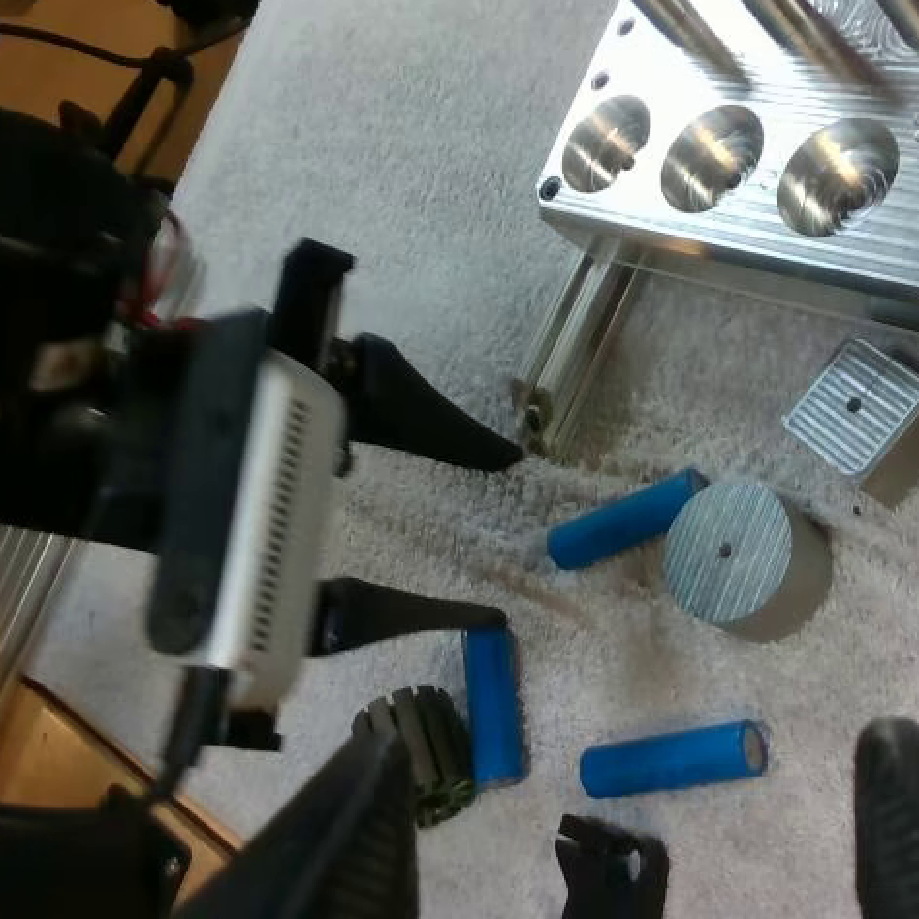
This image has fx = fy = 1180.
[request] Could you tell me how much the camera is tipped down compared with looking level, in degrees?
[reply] 42
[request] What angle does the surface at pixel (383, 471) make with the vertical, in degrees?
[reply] 90
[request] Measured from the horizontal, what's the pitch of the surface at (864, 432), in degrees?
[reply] 1
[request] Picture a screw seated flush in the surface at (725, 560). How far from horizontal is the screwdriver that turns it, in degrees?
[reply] 89
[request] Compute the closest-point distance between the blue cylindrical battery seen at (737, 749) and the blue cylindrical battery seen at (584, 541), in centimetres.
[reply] 7.0
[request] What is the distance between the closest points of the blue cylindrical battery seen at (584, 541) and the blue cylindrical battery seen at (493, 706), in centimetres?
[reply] 3.5
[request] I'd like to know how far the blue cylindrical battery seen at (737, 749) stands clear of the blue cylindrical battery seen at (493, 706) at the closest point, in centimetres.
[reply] 3.4
